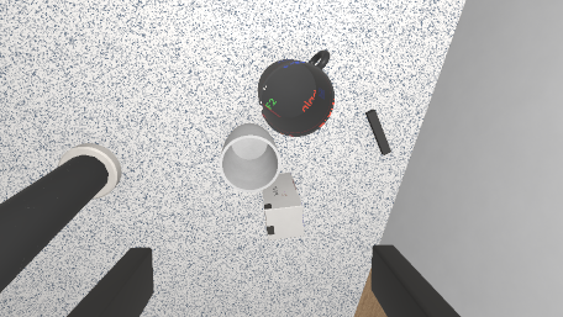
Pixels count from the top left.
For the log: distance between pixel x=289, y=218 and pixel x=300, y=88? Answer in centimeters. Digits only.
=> 20.2
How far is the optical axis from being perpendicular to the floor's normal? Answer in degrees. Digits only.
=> 69
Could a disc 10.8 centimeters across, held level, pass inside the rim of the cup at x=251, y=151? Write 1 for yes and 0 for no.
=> 0
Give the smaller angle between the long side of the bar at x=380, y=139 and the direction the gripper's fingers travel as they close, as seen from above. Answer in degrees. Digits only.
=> 64
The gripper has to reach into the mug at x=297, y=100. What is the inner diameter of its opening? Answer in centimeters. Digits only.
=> 9.2
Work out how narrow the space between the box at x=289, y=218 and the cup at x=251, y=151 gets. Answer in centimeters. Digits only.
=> 2.2
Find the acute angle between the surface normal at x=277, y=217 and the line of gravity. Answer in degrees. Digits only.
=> 0
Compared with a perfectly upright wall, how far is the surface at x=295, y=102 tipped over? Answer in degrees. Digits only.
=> 90
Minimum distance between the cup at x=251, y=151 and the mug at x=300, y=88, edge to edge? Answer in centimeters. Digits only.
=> 1.6
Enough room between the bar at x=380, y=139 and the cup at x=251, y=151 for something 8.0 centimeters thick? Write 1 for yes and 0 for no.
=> 1
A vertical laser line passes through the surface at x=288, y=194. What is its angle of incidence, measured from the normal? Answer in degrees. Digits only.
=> 90
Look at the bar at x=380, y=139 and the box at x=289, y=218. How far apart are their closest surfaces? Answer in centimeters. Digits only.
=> 15.4
